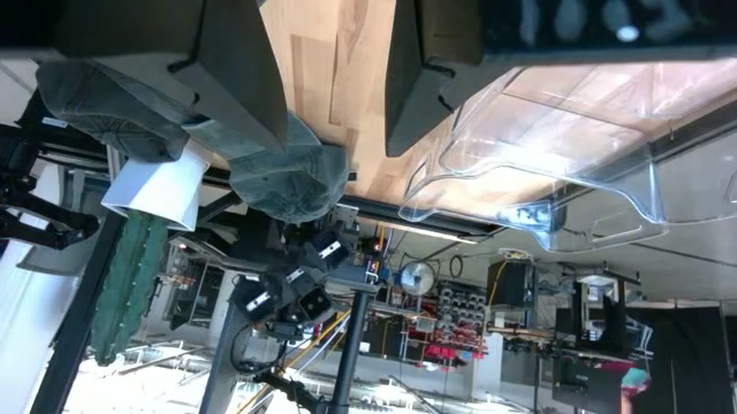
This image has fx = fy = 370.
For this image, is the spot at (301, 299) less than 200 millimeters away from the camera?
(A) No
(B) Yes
A

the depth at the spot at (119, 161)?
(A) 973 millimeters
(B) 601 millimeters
B

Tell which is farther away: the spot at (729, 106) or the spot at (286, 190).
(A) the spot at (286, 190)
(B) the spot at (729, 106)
A

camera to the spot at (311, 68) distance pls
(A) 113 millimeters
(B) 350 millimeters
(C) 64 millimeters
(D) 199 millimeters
B

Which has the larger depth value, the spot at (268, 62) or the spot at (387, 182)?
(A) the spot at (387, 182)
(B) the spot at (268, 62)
A

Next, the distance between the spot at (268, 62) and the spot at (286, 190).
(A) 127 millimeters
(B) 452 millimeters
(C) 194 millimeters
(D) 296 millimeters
B

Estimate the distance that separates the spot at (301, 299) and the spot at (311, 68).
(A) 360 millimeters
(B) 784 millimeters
A

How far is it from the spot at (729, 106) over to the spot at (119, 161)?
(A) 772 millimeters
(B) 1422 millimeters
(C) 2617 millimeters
A

